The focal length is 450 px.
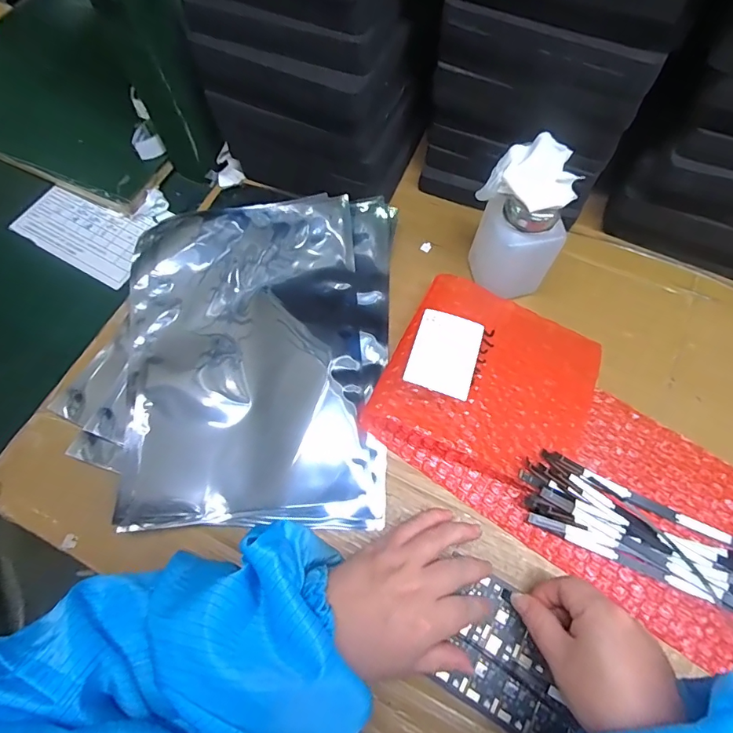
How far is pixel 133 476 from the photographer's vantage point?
13.33 inches

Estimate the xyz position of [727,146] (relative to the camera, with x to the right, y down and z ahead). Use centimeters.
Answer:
(25.4, -15.5, 31.4)

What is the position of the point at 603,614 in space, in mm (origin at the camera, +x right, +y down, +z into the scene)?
(137, 143, 258)

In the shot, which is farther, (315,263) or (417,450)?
(315,263)

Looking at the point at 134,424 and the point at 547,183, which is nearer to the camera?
the point at 547,183

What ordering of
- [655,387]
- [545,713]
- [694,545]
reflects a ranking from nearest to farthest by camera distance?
[545,713] → [694,545] → [655,387]

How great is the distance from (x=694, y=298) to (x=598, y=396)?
0.140 meters

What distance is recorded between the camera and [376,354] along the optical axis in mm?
384

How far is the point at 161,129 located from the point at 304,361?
270 mm

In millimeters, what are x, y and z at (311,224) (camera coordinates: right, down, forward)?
(-52, -135, 423)

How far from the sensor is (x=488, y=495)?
34.4 centimetres

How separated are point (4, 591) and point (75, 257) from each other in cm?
37.5

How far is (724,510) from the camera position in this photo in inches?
13.16

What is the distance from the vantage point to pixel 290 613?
234mm

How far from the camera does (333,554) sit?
1.040 feet

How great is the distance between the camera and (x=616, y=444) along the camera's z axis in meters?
0.353

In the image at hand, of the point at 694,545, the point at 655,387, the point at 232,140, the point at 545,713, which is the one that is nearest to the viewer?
the point at 545,713

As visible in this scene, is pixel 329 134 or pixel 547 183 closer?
pixel 547 183

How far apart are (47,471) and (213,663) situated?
23.3 centimetres

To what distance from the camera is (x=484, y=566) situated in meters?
0.311

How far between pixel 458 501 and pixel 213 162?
410 mm

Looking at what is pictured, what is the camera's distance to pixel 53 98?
601mm

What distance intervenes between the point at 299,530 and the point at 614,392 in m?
0.276
